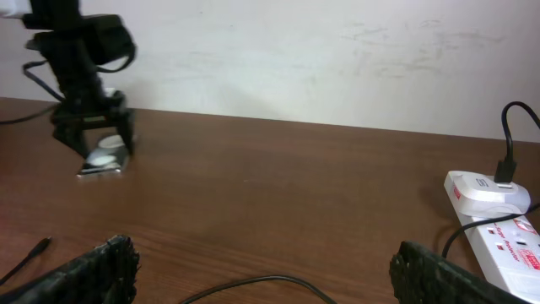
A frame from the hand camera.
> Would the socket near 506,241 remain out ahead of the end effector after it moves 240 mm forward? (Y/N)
N.
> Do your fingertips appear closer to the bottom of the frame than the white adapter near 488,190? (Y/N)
Y.
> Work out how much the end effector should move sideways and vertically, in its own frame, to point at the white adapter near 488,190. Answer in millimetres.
In gripper coordinates, pointing the fingers straight at the white adapter near 488,190 calls for a shift of 246 mm right and 95 mm down.
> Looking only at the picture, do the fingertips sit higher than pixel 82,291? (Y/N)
Y.
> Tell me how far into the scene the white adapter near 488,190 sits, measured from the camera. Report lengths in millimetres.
I'd say 304 mm.
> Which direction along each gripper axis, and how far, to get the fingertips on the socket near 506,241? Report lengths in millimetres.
The fingertips will meet the socket near 506,241 after a gripper-frame move of 248 mm right, 131 mm down and 148 mm forward.
